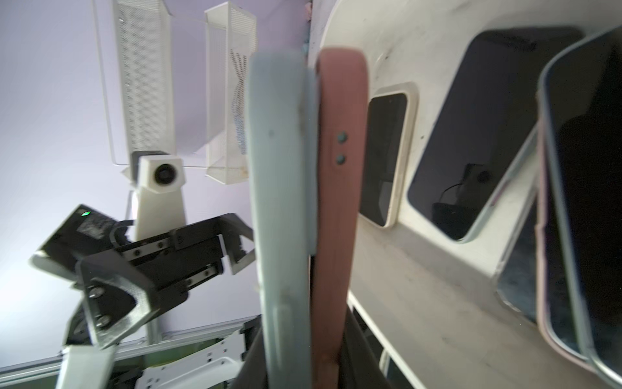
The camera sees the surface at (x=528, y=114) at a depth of 6 in.
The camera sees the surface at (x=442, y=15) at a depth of 8 in.
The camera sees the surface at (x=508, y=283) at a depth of 6 in.
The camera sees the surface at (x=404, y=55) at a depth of 10 in.
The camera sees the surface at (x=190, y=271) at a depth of 9 in.
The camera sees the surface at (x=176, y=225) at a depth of 10 in.
